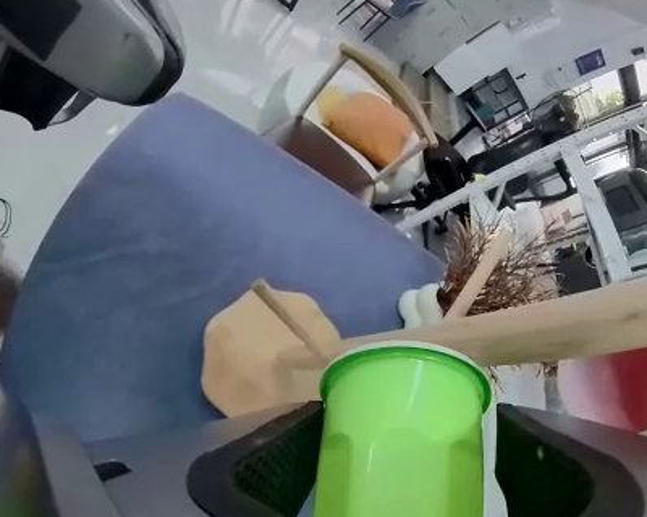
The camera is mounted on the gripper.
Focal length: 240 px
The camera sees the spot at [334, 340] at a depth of 30 centimeters.
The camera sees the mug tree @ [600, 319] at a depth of 4 centimeters.
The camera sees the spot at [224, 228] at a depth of 29 centimeters.
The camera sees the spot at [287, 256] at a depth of 32 centimeters.
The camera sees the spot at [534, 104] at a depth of 237 centimeters.
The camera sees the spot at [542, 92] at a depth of 220 centimeters.
